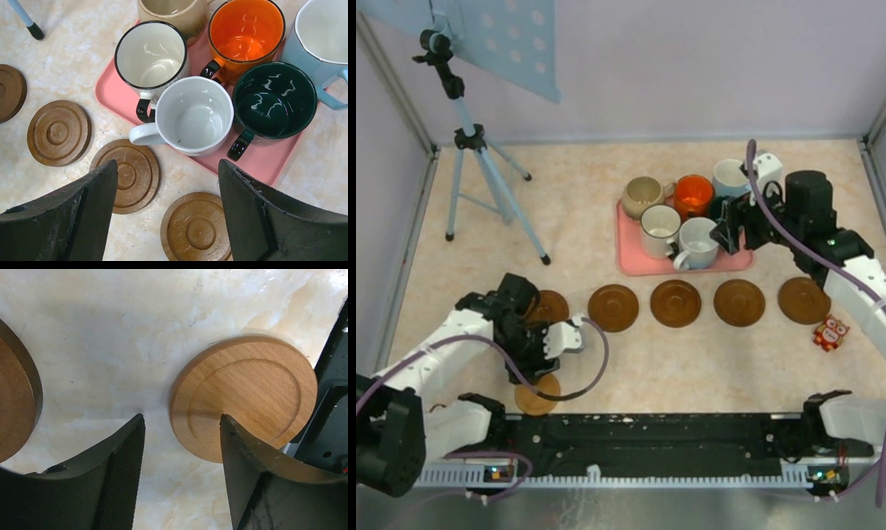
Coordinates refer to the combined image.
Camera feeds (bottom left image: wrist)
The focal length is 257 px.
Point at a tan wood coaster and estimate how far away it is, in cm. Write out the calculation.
Location: (247, 393)
Edge pixels: (169, 415), (315, 377)
Size in pixels = √((315 - 169)² + (415 - 377)²) = 151 px
Actual size ≈ 8.7 cm
Distance from the camera = focal length · actual size / size in pixels = 257 · 8.7 / 151 = 14.8 cm
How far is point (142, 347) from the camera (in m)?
0.133
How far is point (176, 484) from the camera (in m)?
0.189
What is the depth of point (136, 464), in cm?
11.6
